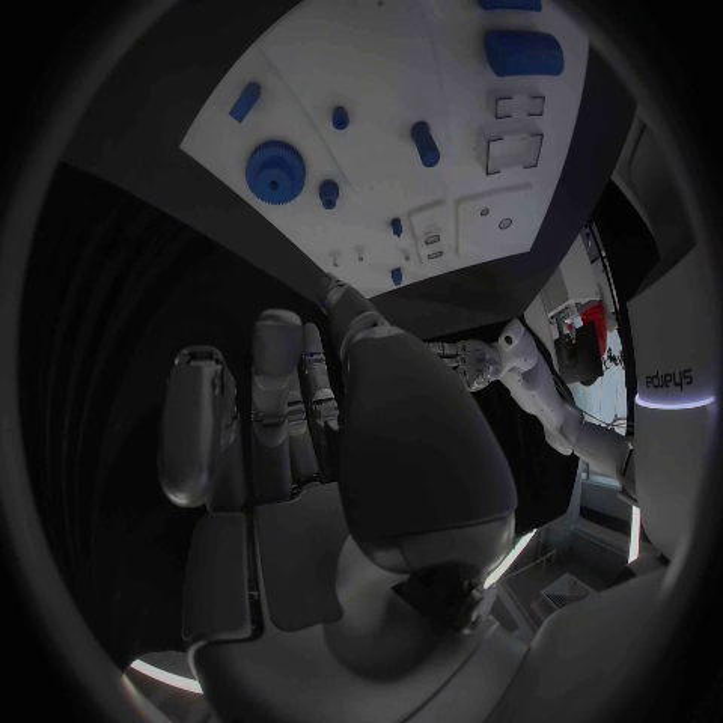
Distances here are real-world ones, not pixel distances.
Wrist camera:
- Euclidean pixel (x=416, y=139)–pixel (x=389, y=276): 215mm.
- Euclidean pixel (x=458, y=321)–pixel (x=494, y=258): 241mm.
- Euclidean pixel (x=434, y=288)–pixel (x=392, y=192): 216mm.
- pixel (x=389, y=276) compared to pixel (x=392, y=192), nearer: Pixel (x=392, y=192).
